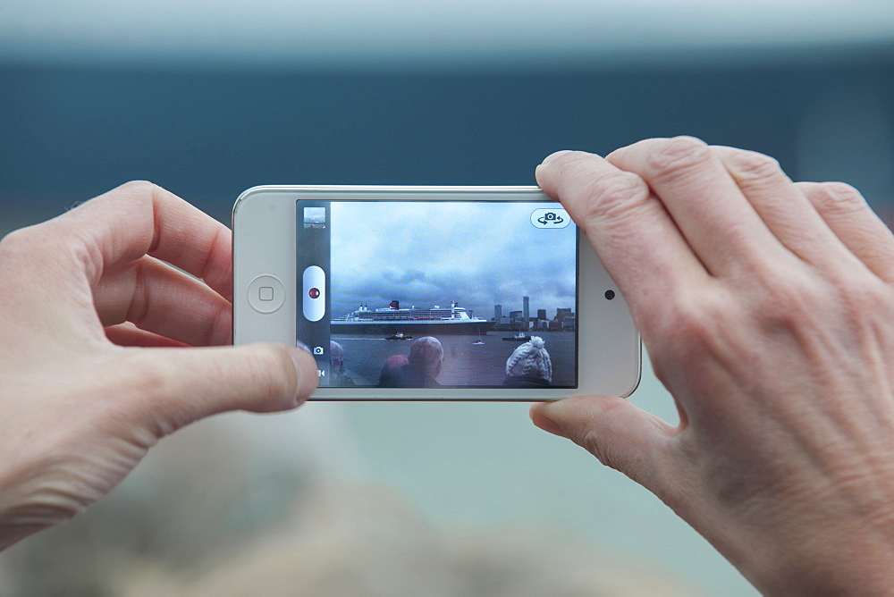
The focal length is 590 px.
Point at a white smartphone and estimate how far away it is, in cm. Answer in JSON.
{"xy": [429, 293], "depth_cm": 17.9}
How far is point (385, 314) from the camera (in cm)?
17.8
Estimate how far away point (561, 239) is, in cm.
17.9
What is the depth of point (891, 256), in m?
0.136
